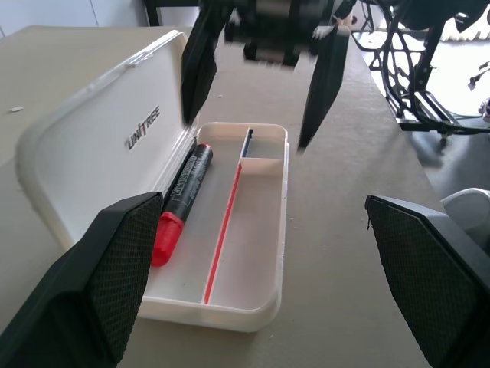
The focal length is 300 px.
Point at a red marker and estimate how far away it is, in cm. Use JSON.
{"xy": [174, 216], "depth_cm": 20.5}
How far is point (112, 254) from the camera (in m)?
0.065
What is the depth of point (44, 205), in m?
0.117
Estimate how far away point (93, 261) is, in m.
0.061
